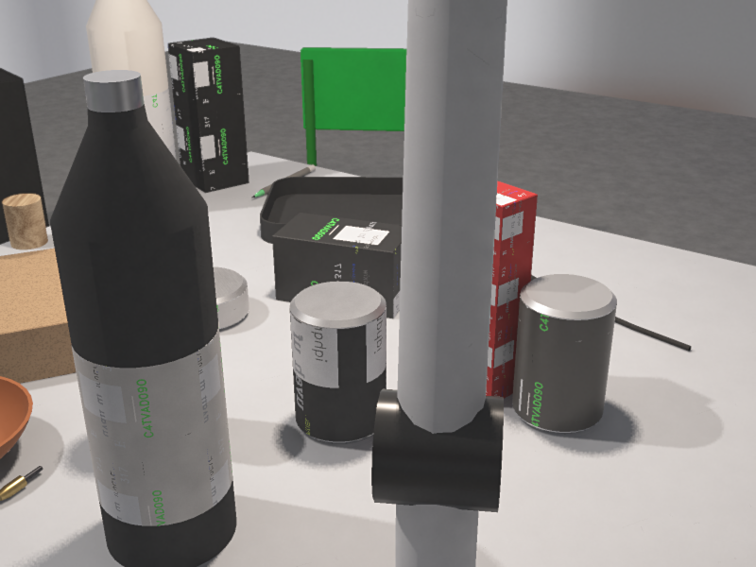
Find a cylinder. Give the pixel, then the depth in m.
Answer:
[25, 221], 1.034 m

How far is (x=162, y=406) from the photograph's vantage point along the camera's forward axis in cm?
52.4

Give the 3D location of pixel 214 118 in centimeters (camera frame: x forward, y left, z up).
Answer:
(118.7, 21.6, 21.9)

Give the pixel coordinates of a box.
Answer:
[210, 112]

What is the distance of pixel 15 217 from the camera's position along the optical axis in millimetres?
1030

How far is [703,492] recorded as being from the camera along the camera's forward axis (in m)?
0.65

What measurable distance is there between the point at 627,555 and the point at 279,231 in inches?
18.52

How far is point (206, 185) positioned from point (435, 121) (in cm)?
88.3

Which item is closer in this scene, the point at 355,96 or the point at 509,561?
the point at 509,561

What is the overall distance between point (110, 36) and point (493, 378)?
24.49 inches

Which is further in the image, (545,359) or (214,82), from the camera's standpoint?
(214,82)

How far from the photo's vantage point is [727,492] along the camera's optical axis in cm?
64.8

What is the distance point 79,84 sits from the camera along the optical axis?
5.68 metres

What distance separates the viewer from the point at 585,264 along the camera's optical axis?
1.01m

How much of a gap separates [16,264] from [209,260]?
447 mm

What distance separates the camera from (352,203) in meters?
1.17

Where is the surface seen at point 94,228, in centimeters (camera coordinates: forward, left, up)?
(47.7, 15.1, 2.9)

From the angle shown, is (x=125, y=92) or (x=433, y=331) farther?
(x=125, y=92)

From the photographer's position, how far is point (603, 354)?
0.69 m
